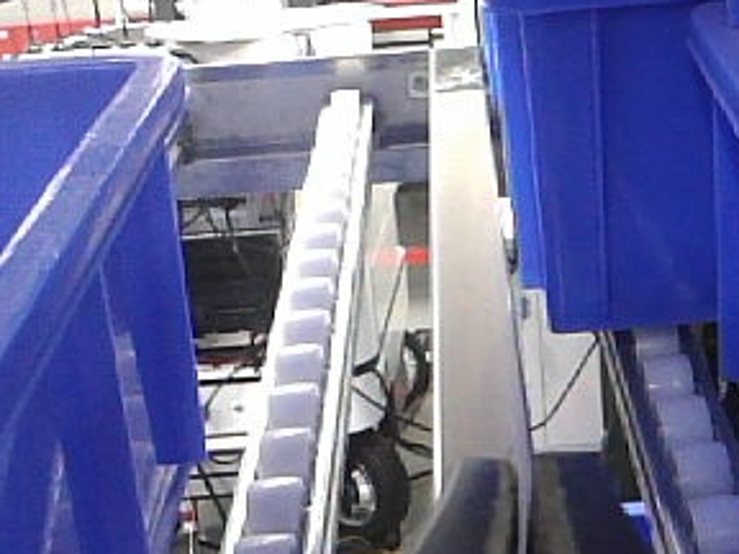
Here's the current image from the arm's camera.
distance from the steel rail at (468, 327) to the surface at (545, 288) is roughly 1.5 inches
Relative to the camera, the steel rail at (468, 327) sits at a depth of 22.5 inches.
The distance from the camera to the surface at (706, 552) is 17.9 inches.
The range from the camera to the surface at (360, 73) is 38.2 inches.
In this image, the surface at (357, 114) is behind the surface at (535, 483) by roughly 32.0 inches.
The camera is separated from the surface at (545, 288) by 22.5 inches.
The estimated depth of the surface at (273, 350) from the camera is 25.2 inches.
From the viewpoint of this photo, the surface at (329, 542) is 20.2 inches away.
